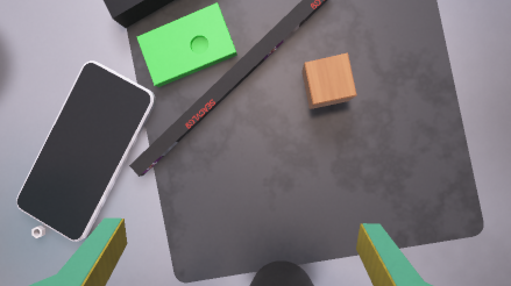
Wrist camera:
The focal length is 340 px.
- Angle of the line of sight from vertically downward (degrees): 4 degrees
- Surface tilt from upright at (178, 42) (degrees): 90 degrees
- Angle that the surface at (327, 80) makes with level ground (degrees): 0 degrees
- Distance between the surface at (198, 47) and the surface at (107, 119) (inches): 4 inches
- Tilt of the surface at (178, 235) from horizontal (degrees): 0 degrees
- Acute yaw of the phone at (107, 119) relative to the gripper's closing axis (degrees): 63 degrees
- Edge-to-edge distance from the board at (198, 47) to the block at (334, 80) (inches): 2 inches
